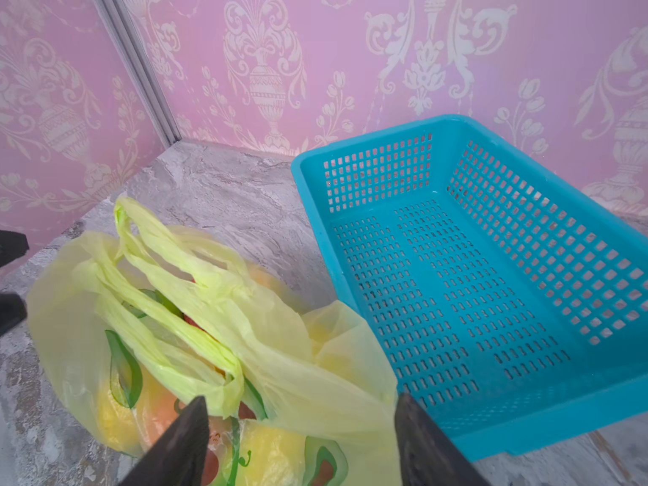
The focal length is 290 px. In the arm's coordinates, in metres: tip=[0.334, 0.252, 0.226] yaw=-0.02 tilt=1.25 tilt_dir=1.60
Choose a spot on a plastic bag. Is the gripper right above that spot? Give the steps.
Plastic bag: pixel (160, 323)
Going straight down, the gripper lands at: (321, 471)
Offset right in the image: about -0.089 m
Offset up in the image: about 0.061 m
Image right, in the arm's axes = (cos(yaw), sin(yaw)) = (cos(-0.02), sin(-0.02)) = (1.000, -0.020)
Image up, in the arm's axes = (-sin(yaw), cos(yaw)) = (0.020, 1.000)
Move = offset right * image right + offset up * image up = -0.089 * (1.000, -0.020) + 0.061 * (0.020, 1.000) = (-0.088, 0.063) m
New position = tip + move = (0.334, 0.252) + (-0.088, 0.063) = (0.246, 0.315) m
Distance to move = sqrt((-0.088)^2 + 0.063^2) = 0.108 m
Lined up (within 0.02 m)? 0.108 >= 0.02, so no
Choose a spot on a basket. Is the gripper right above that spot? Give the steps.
Basket: pixel (530, 311)
Going straight down, the gripper lands at: (321, 471)
Offset right in the image: about 0.235 m
Offset up in the image: about 0.146 m
Image right, in the arm's axes = (cos(yaw), sin(yaw)) = (cos(-0.02), sin(-0.02)) = (1.000, -0.020)
Image up, in the arm's axes = (-sin(yaw), cos(yaw)) = (0.020, 1.000)
Move = offset right * image right + offset up * image up = 0.235 * (1.000, -0.020) + 0.146 * (0.020, 1.000) = (0.238, 0.141) m
New position = tip + move = (0.334, 0.252) + (0.238, 0.141) = (0.572, 0.393) m
Distance to move = sqrt(0.238^2 + 0.141^2) = 0.277 m
Lined up (within 0.02 m)? 0.277 >= 0.02, so no
